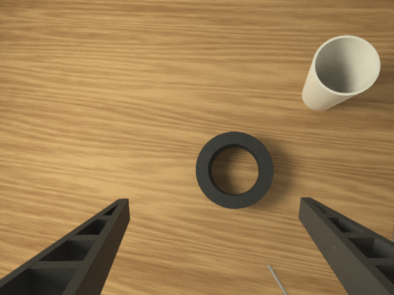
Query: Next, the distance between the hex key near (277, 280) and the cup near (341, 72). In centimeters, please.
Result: 32.2 cm.
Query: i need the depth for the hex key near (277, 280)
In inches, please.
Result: 16.1 in.
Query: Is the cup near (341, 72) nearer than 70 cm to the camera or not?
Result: Yes.
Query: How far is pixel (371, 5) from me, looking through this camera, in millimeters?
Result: 438 mm.
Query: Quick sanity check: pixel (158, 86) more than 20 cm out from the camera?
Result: Yes.
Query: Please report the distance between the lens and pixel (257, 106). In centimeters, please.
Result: 44.9 cm.
